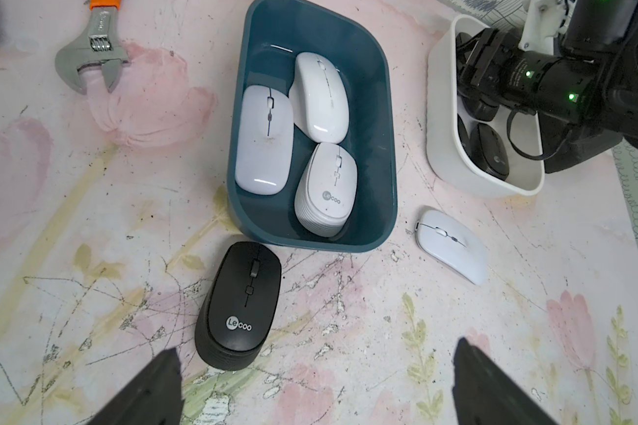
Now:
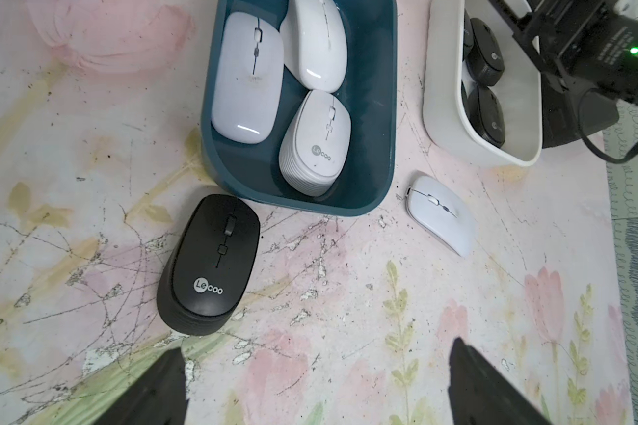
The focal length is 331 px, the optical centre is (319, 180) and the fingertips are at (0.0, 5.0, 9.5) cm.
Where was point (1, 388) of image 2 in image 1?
[68, 423]
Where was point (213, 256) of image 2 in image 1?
[241, 296]
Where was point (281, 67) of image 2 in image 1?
[291, 127]
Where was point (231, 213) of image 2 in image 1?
[256, 257]
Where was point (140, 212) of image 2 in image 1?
[178, 262]
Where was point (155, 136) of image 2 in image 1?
[188, 195]
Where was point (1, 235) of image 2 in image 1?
[68, 289]
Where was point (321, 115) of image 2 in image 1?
[329, 164]
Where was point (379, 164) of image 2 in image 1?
[385, 202]
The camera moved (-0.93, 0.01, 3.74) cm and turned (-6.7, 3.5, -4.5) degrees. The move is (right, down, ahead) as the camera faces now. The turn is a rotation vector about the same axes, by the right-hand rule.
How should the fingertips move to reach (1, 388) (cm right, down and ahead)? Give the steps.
Match in image 1: (68, 423)
Lens distortion: small
Corrected for the turn = (68, 423) rotated by (6.7, -3.5, 4.5) degrees = (38, 358)
Disparity in x = 38 - 1 = 37 px
Pixels from centre = 38 - 319 = -281 px
Depth = (focal length * move right - pixels from centre * move ahead) / disparity = (331 * (-0.93) - (-281) * 3.74) / 37 = (-307.83 - (-1050.94)) / 37 = 743.11 / 37 = 20.1 cm
Right of the camera ≈ -19.3 cm
Down from the camera ≈ 11.9 cm
Offset = (right, down, depth) - fingertips = (-19.3, 11.9, 20.1) - (0.0, 5.0, 9.5) = (-19.3, 6.9, 10.6) cm
Between the fingers? no
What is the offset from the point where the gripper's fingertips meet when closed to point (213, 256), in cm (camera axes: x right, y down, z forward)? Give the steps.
Match in image 1: (241, 296)
Lens distortion: small
Corrected for the turn = (241, 296) rotated by (6.7, -3.5, 4.5) degrees = (215, 249)
Disparity in y = 249 - 256 = -7 px, too small to triangulate
Depth by eye ≈ 23.8 cm
Right of the camera ≈ -7.6 cm
Down from the camera ≈ 5.1 cm
Offset = (right, down, depth) - fingertips = (-7.6, 5.1, 23.8) - (0.0, 5.0, 9.5) = (-7.6, 0.1, 14.3) cm
Between the fingers? no
